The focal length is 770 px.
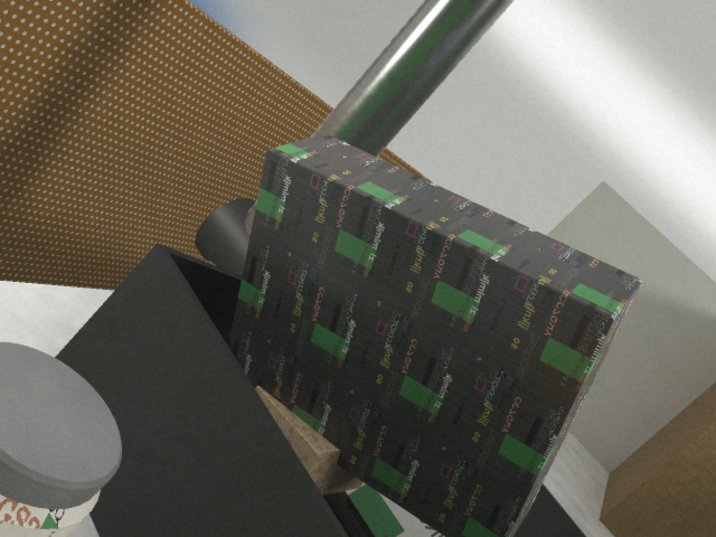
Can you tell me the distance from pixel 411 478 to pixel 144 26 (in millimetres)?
588

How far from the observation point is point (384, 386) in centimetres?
41.5

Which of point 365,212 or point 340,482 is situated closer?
point 365,212

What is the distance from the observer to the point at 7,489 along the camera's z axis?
26.3 centimetres

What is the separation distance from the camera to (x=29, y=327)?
1.669 feet

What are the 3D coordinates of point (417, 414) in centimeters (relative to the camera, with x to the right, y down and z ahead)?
(3.2, 7.7, 40.9)

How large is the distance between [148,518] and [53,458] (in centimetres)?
13.5

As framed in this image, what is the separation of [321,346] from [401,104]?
23.5 centimetres

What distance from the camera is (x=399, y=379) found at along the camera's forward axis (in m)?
0.408

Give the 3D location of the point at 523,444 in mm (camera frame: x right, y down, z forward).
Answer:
(81, 87, 380)

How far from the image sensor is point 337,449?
17.57 inches

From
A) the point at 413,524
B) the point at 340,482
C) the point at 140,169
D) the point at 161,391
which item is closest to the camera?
the point at 161,391

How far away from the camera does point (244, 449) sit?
1.240 feet

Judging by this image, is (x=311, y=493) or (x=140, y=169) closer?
(x=311, y=493)

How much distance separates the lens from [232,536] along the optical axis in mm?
369

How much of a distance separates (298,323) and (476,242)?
4.71 inches

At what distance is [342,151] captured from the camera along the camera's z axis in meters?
0.432
